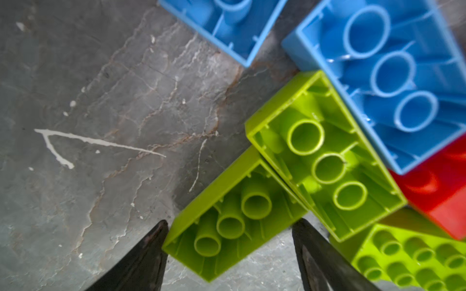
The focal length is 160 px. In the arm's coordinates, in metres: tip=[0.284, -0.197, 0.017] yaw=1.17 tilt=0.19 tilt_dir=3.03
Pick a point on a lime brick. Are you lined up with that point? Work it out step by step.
Lime brick: pixel (234, 221)
Where the gripper would land: (231, 232)
Offset right in the image: about 0.002 m
Offset up in the image: about 0.017 m
Image right, in the arm's axes = (cos(yaw), sin(yaw)) = (cos(1.17), sin(1.17)) = (0.390, 0.921)
Image up, in the arm's axes = (-sin(yaw), cos(yaw)) = (-0.921, 0.390)
Move = offset right * image right + offset up * image up = 0.002 * (0.390, 0.921) + 0.017 * (-0.921, 0.390) = (-0.015, 0.008) m
Target = tip + move = (0.284, -0.197) + (-0.015, 0.008) = (0.269, -0.189) m
Length of the move = sqrt((-0.015)^2 + 0.008^2) = 0.017 m
Lined up (within 0.02 m)? 0.017 < 0.02, so yes
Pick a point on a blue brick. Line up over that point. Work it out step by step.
Blue brick: pixel (388, 75)
Where the gripper would land: (231, 232)
Offset right in the image: about 0.055 m
Offset up in the image: about 0.079 m
Image right, in the arm's axes = (cos(yaw), sin(yaw)) = (cos(1.17), sin(1.17)) = (0.390, 0.921)
Image up, in the arm's axes = (-sin(yaw), cos(yaw)) = (-0.921, 0.390)
Move = offset right * image right + offset up * image up = 0.055 * (0.390, 0.921) + 0.079 * (-0.921, 0.390) = (-0.051, 0.081) m
Target = tip + move = (0.284, -0.197) + (-0.051, 0.081) = (0.233, -0.116) m
Length of the move = sqrt((-0.051)^2 + 0.081^2) = 0.096 m
Lined up before moving (within 0.02 m)? 0.096 >= 0.02, so no
